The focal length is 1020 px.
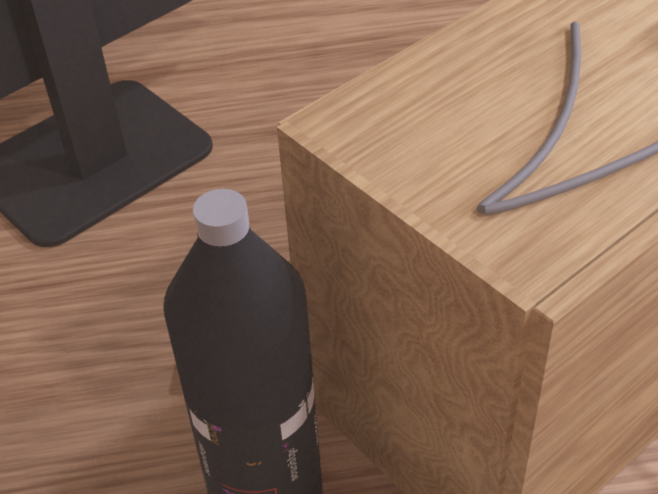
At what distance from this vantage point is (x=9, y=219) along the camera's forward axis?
1011 mm

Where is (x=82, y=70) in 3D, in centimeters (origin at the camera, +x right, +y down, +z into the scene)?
(-23.3, -16.7, 96.6)

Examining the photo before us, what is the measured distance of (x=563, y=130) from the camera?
0.633 metres

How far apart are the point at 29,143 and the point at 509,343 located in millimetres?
687

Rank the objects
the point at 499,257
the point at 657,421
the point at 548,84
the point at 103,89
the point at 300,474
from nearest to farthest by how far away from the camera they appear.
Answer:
the point at 499,257, the point at 548,84, the point at 300,474, the point at 657,421, the point at 103,89

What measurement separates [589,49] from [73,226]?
53.4 centimetres

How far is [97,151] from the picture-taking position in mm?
1033

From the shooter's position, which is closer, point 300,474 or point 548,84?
point 548,84

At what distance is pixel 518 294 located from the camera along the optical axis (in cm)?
54.3

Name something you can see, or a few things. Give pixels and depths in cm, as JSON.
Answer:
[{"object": "bottle", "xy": [244, 356], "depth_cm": 60.0}, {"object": "monitor", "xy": [9, 53], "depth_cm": 93.1}]

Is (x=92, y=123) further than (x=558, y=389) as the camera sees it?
Yes

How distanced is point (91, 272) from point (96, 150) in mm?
139

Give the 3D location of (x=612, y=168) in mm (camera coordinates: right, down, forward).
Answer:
(166, -46, 600)

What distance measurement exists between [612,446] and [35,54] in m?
0.613

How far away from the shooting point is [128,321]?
92.3cm

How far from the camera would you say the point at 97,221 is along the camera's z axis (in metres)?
1.007

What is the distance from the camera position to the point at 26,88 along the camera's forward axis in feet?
3.828

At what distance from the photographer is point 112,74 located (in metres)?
1.178
